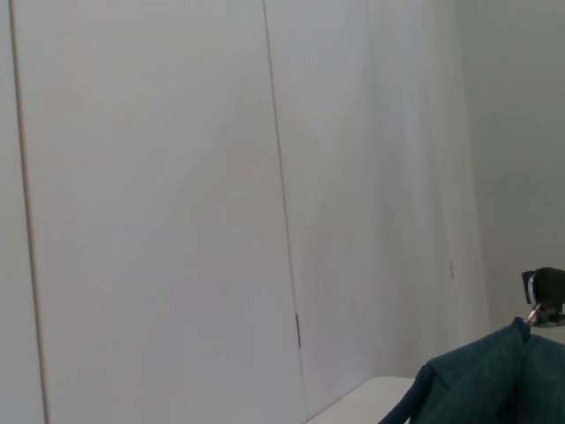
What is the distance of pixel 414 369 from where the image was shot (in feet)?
3.511

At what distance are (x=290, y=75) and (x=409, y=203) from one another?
0.466m

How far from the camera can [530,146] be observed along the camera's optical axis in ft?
4.752

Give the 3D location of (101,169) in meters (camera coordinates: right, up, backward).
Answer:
(-0.157, 0.041, -0.483)

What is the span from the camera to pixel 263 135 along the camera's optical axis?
69.7 cm

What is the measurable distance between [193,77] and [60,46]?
0.534 ft

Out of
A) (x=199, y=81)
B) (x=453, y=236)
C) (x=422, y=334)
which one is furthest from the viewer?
(x=453, y=236)

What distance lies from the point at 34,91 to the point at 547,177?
1.365 m

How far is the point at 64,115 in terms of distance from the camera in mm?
457

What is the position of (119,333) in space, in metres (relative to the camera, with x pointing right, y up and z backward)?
(-0.142, -0.107, -0.487)

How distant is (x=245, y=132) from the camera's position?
0.666m

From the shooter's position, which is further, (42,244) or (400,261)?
(400,261)

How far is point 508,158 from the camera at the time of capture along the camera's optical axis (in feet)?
4.802

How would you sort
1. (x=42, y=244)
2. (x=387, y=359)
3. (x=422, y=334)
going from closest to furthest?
(x=42, y=244)
(x=387, y=359)
(x=422, y=334)

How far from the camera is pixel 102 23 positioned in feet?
1.628

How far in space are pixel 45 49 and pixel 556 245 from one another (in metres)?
1.406

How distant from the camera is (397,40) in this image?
1.114 meters

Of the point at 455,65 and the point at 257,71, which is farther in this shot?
the point at 455,65

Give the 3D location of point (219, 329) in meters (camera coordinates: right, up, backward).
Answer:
(-0.064, -0.129, -0.600)

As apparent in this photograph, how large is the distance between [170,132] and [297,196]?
251 mm

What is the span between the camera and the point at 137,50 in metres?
0.528

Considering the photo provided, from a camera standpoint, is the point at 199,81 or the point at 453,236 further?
the point at 453,236

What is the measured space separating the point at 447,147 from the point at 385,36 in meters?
0.410
